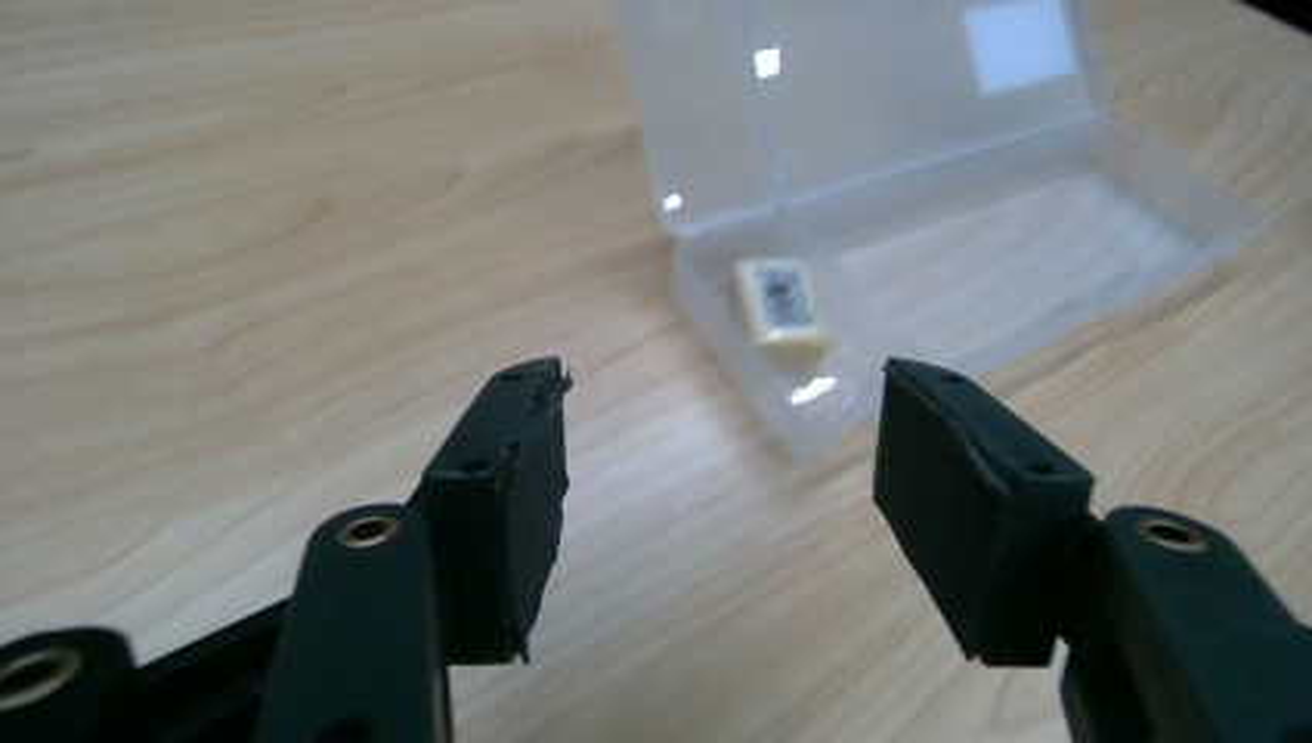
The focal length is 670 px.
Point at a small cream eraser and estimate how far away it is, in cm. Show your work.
Pixel: (778, 289)
Endpoints: (765, 258), (800, 364)
Apparent size = sqrt((800 - 765)**2 + (364 - 258)**2) = 112 px
Physical size ~ 3.5 cm
Depth = focal length * physical size / apparent size = 670 * 3.5 / 112 = 20.9 cm
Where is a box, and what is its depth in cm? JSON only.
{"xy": [886, 143], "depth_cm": 22.9}
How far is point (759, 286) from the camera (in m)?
0.201
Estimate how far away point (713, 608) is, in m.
0.154
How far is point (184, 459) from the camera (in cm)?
16.0
